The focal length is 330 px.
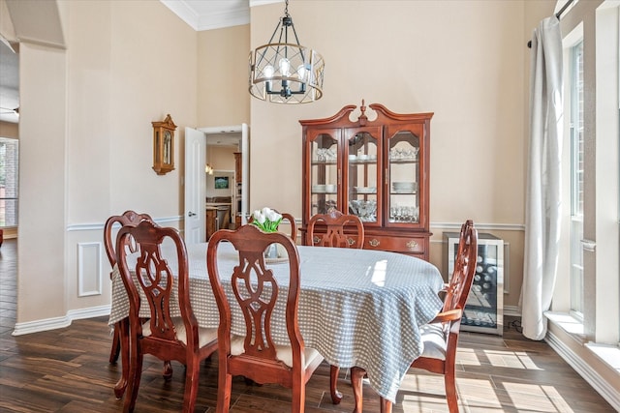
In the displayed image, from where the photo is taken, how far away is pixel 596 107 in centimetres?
215

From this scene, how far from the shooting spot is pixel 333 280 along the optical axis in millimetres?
1632

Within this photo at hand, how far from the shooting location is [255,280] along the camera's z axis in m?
1.67

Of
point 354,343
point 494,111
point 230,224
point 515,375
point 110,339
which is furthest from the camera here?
point 230,224

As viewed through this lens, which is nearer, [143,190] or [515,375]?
[515,375]

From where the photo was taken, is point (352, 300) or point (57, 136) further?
point (57, 136)

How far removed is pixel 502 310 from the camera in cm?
293

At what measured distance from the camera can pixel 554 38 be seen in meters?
2.62

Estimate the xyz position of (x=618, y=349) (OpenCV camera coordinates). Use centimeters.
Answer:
(192, 89, 206)

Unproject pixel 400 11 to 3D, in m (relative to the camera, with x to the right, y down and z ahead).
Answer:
(0.97, -2.10, 3.55)

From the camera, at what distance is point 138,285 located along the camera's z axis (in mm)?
1823

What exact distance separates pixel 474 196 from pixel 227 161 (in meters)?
7.85

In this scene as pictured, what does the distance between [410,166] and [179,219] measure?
3.03 m

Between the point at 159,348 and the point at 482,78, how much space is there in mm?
3650

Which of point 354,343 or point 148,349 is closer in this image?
point 354,343

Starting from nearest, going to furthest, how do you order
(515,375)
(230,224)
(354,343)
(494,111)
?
(354,343), (515,375), (494,111), (230,224)

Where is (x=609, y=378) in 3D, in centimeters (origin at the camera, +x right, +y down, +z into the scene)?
(175, 101, 194)

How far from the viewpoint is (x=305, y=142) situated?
11.2 ft

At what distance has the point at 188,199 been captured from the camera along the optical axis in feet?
14.3

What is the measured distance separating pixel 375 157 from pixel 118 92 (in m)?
2.79

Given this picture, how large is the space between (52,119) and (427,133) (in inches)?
137

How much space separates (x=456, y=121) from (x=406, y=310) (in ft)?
8.57

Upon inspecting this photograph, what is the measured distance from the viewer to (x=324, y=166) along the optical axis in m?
3.46
